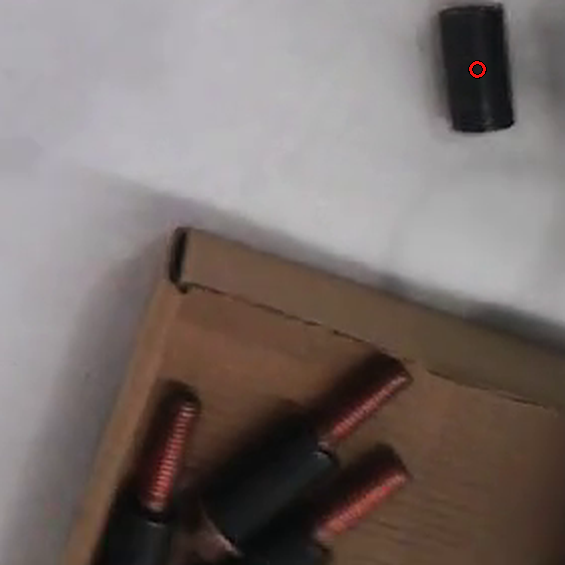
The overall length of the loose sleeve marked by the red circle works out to 1.3 inches.
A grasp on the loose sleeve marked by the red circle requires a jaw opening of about 0.7 inches.
